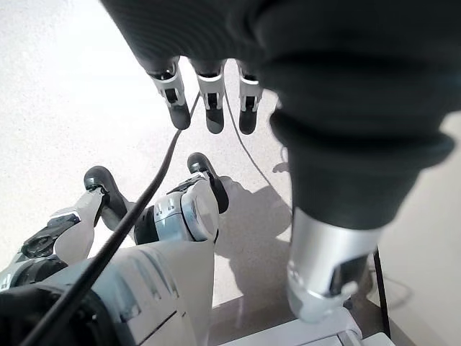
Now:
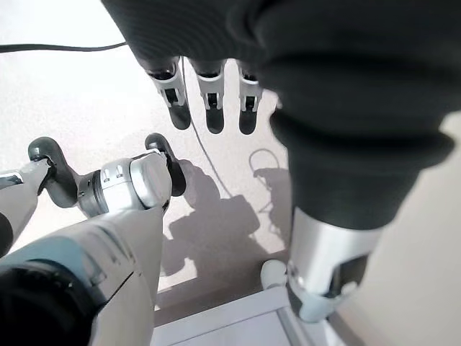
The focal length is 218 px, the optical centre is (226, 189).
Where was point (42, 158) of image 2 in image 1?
[96, 187]
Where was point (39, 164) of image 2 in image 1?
[94, 195]
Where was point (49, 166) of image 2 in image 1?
[102, 194]
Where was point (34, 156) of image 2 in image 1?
[90, 185]
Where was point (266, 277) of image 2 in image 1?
hidden
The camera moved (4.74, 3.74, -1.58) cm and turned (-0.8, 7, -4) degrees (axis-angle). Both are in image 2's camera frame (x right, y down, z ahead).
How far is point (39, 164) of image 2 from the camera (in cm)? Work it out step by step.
Same point in image 1: (94, 195)
Lens distortion: too large to triangulate
Estimated depth ≈ 50.7 cm
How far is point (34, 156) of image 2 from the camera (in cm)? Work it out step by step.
Same point in image 1: (90, 185)
Lens distortion: too large to triangulate
Estimated depth ≈ 53.6 cm
